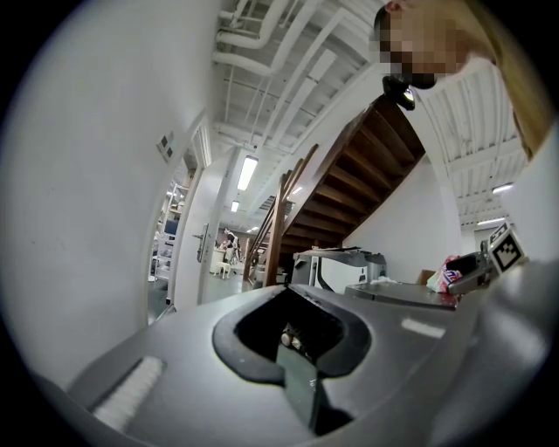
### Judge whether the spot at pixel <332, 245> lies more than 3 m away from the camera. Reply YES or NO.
NO

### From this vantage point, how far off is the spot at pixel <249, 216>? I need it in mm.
3805 mm

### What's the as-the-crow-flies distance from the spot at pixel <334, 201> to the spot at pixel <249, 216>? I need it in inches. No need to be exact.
106 in

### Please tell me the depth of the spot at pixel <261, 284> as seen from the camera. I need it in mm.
2040 mm

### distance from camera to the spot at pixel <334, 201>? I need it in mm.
1774 mm

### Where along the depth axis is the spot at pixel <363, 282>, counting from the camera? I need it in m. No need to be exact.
1.00 m

